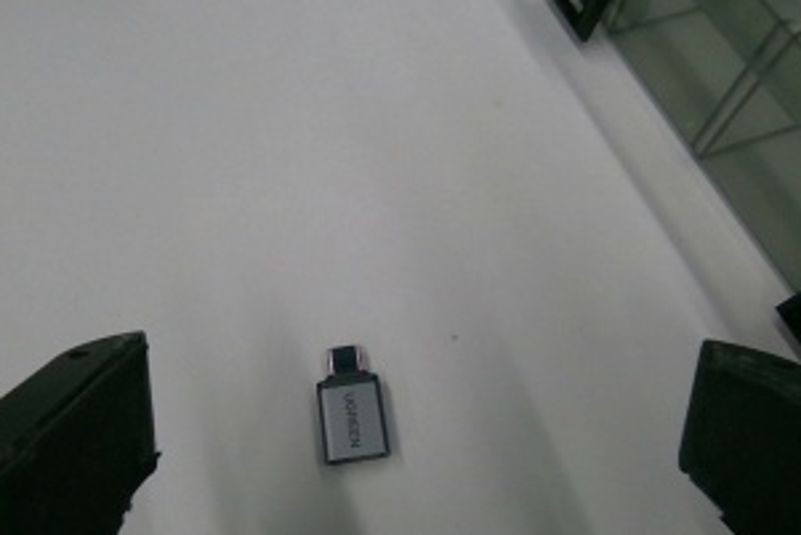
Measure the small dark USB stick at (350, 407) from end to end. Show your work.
Physical size ≈ 2.6 cm
Edge pixels: (341, 347), (358, 460)
Size in the image = sqrt((358 - 341)^2 + (460 - 347)^2) = 114 px
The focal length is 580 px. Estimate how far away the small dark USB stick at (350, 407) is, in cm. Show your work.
Depth = focal length * physical size / size in the image = 580 * 2.6 / 114 = 13.2 cm
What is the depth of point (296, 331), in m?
0.14
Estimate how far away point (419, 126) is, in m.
0.17
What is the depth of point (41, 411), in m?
0.07
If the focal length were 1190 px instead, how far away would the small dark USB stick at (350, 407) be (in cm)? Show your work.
Depth = focal length * physical size / size in the image = 1190 * 2.6 / 114 = 27.1 cm
